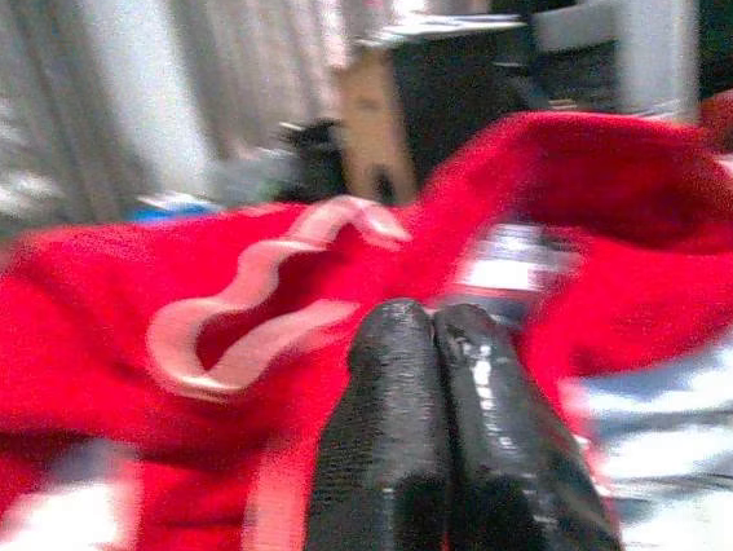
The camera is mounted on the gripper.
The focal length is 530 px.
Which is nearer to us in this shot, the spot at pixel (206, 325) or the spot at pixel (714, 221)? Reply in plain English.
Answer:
The spot at pixel (206, 325) sits closer.
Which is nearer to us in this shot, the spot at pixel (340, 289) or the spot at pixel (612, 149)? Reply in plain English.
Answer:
The spot at pixel (340, 289) sits closer.
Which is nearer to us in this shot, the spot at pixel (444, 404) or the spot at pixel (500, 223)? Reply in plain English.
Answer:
The spot at pixel (444, 404) sits closer.
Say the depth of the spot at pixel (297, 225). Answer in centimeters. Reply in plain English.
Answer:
Estimated at 22.1 cm.
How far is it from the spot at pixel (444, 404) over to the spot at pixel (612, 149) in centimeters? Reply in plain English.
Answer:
Close to 19.9 cm.
